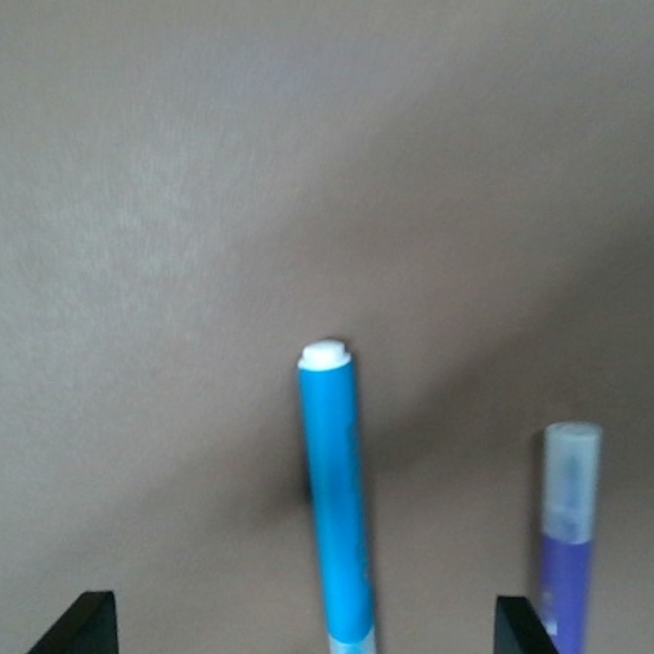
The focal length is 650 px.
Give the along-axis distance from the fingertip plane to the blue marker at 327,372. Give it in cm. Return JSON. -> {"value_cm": 3.0}
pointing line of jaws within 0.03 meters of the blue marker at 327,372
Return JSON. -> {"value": false}
